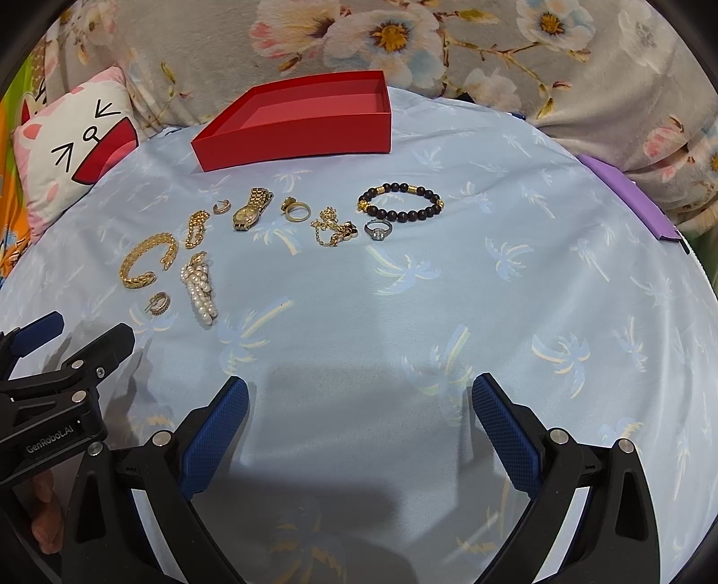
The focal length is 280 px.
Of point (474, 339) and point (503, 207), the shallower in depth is point (474, 339).
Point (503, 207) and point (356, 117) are 17 cm apart.
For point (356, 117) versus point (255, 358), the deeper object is point (356, 117).
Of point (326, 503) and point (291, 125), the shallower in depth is point (326, 503).
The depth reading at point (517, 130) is 34 cm.
